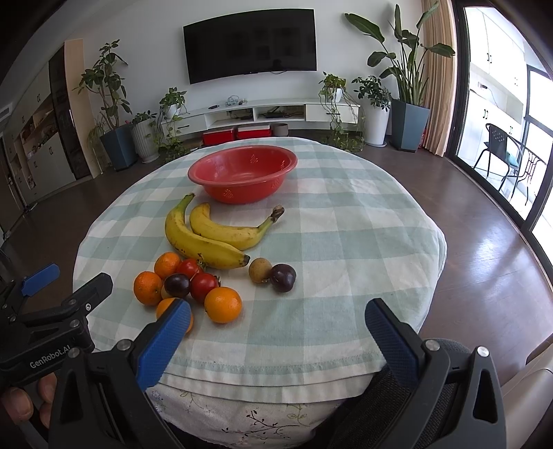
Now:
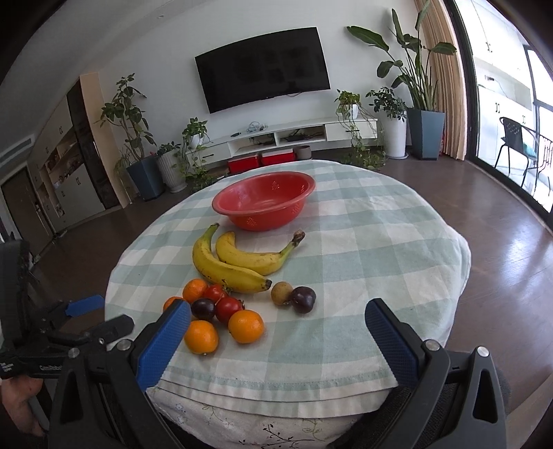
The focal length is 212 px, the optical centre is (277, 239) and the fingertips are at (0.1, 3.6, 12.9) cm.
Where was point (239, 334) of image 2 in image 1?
[216, 314]
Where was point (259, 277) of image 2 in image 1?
[236, 252]
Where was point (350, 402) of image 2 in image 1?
[336, 387]
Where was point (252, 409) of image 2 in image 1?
[233, 394]
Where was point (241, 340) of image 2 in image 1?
[218, 320]
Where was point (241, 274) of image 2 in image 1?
[218, 248]
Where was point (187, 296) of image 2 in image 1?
[159, 271]
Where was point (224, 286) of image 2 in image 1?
[199, 261]
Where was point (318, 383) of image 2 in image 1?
[300, 366]
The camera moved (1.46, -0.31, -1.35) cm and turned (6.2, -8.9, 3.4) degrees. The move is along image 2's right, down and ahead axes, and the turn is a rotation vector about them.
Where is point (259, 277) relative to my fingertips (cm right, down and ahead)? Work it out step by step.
Same point in image 1: (236, 252)
Lens distortion: small
With the camera's turn undone = (236, 252) rotated by (-6.2, 8.9, -3.4) degrees = (271, 276)
Disparity in x = 271 - 259 = 12 px
Pixels from centre = 271 - 277 = -6 px
Depth = (focal length * move right - pixels from centre * move ahead) / disparity = (212 * 1.46 - (-6) * (-1.35)) / 12 = (309.52 - 8.1) / 12 = 301.42 / 12 = 25.1 cm
Right of the camera = (x - centre x) * depth / focal length = (259 - 277) * 25.1 / 212 = -2.1 cm
Down from the camera = (y - centre y) * depth / focal length = (277 - 239) * 25.1 / 212 = 4.5 cm
From the fingertips = (right, down, depth) - fingertips = (-2.1, 4.5, 25.1) - (0.1, 3.6, 12.9) = (-2.2, 0.9, 12.2) cm
Would closing now pinch that exact spot? no
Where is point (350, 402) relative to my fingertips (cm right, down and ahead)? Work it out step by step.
Same point in image 1: (336, 387)
Lens distortion: too large to triangulate
Depth ≈ 12.8 cm
Right of the camera ≈ 6.0 cm
Down from the camera ≈ 13.4 cm
From the fingertips = (right, down, depth) - fingertips = (6.0, 13.4, 12.8) - (0.1, 3.6, 12.9) = (5.9, 9.8, -0.1) cm
Would closing now pinch that exact spot? no
